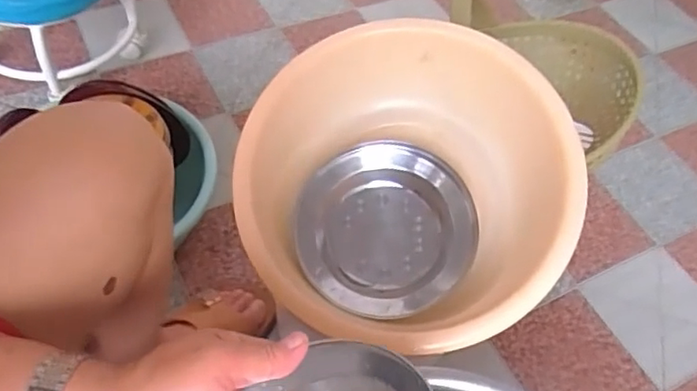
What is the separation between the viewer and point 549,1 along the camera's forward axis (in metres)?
1.367

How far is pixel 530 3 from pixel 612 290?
73.2cm

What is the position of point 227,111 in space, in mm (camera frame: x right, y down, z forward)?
(-226, -157, 1094)

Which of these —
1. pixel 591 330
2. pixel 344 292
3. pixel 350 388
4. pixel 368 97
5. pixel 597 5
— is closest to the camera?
pixel 350 388

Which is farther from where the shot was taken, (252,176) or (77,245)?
(252,176)

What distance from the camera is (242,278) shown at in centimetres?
89.7

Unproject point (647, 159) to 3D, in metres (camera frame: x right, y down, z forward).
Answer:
(0.560, -0.068, 1.121)

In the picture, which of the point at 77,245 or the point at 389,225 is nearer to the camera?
the point at 77,245

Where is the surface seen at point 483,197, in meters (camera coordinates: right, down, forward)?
(0.159, 0.003, 0.698)

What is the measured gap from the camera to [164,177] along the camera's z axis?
46.7cm

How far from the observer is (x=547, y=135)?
650 millimetres

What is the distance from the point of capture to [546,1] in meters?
1.368

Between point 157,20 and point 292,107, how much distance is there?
71.3 cm

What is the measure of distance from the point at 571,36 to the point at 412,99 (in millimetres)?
335

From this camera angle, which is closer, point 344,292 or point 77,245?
point 77,245

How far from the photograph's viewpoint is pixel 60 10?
0.907 meters

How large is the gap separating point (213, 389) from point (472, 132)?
1.469 ft

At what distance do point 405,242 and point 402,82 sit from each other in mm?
182

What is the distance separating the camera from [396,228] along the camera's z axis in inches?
25.80

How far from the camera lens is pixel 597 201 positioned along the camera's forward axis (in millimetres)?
1045

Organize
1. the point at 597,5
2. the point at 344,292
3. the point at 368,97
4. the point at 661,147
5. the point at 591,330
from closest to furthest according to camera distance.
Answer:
the point at 344,292
the point at 368,97
the point at 591,330
the point at 661,147
the point at 597,5

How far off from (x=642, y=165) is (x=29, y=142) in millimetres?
1043

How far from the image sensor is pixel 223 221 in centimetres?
96.1
